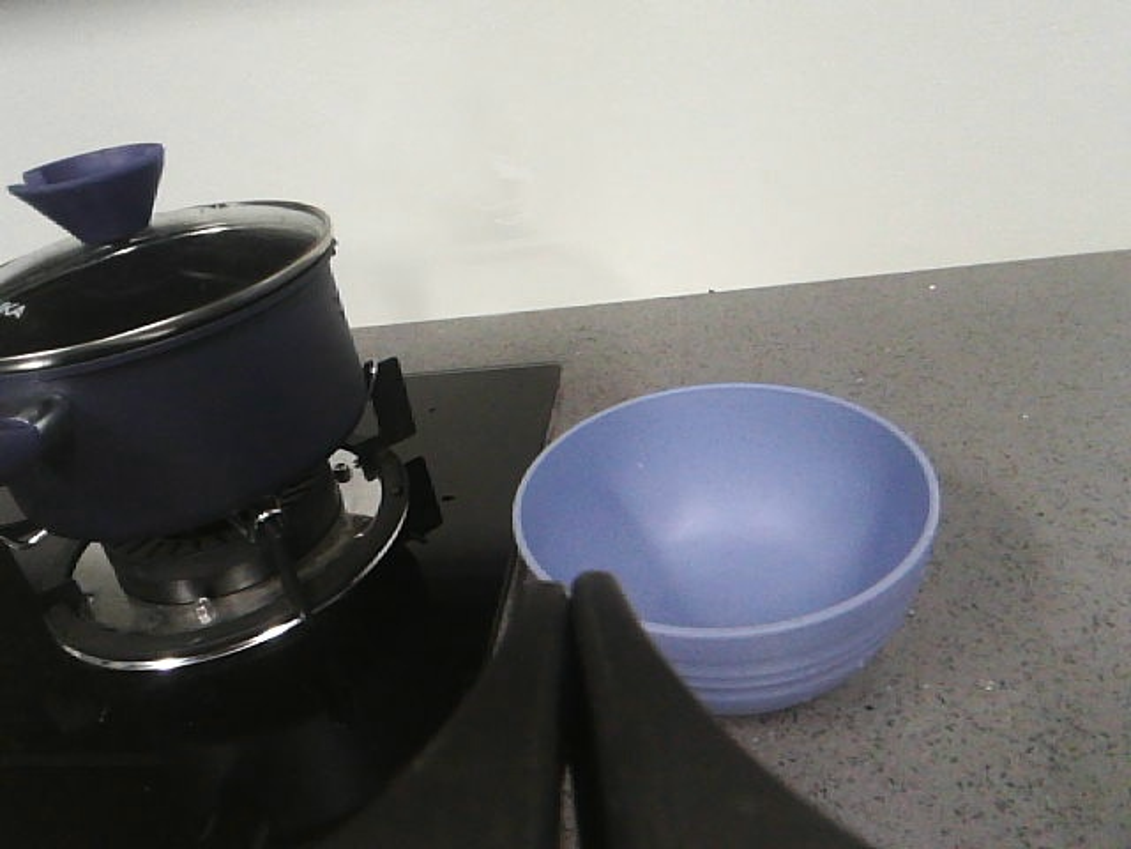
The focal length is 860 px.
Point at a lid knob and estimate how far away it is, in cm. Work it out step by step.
Position in the image: (96, 193)
Endpoints: (83, 155), (102, 243)
Size in pixels = √((102 − 83)² + (243 − 155)²) = 90 px
Real size ≈ 4.1 cm
Depth = focal length × real size / size in pixels = 860 × 4.1 / 90 = 39.2 cm
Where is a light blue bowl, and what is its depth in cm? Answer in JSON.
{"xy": [760, 517], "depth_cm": 37.0}
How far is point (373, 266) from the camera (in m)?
0.65
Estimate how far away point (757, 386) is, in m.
0.37
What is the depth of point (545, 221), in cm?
63.4
